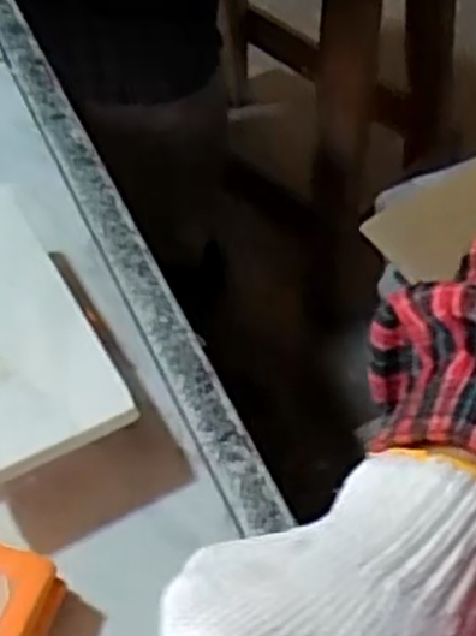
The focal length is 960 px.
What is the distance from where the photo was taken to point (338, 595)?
24.8 cm

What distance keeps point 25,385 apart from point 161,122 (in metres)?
0.88

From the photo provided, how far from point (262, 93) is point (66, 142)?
1295 mm

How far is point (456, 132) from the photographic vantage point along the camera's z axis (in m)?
1.45

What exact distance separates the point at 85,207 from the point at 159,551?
0.710 feet

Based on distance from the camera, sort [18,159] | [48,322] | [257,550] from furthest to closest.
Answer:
[18,159] → [48,322] → [257,550]

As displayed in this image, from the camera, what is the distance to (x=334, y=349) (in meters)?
1.45

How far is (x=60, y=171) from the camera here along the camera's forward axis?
1.848ft

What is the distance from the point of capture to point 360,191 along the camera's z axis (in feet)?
4.39

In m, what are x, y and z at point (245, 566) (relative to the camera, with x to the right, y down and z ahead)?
(0.002, 0.070, 0.269)

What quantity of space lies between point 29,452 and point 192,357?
0.12m

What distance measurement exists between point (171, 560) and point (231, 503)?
0.04 meters

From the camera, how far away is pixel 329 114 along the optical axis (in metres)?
1.25

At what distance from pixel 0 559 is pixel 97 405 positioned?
7.4cm

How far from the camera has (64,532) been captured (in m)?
0.43

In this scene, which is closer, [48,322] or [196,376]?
[48,322]

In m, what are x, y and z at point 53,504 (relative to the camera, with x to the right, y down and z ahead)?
(-0.081, 0.083, 0.432)

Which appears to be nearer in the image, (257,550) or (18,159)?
(257,550)

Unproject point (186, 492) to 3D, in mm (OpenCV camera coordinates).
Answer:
(-22, 78, 430)

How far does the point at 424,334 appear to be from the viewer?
0.32 m

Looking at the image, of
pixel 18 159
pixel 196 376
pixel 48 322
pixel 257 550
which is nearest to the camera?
pixel 257 550

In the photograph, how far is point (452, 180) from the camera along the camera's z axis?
0.78m
